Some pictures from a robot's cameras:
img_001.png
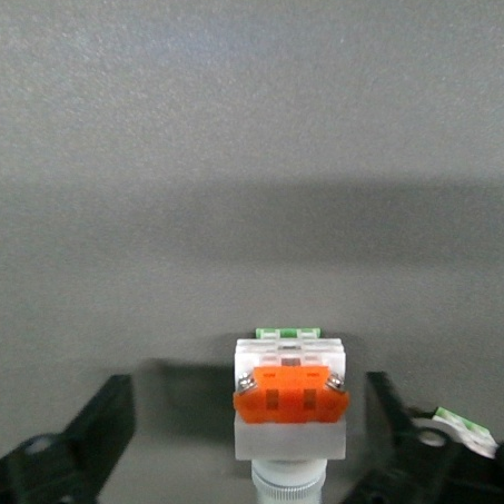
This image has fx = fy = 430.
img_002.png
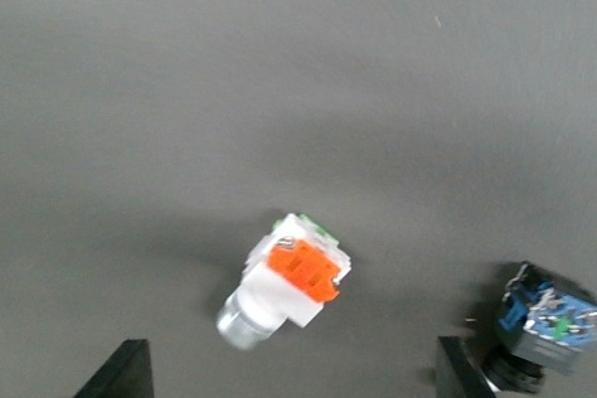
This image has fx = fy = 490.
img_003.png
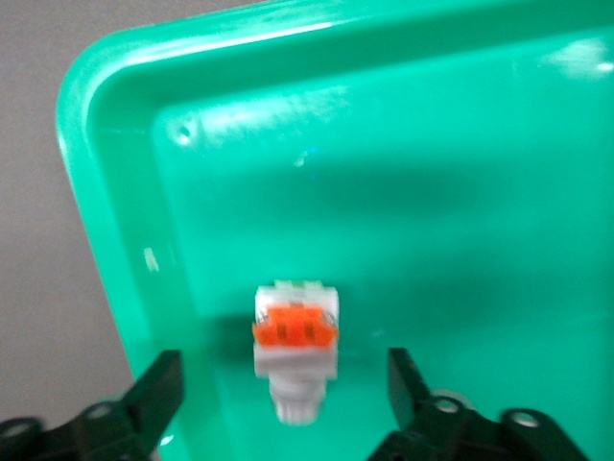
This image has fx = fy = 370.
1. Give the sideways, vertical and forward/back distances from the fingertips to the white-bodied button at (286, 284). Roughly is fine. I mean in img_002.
left: 0.01 m; up: 0.01 m; forward: 0.06 m
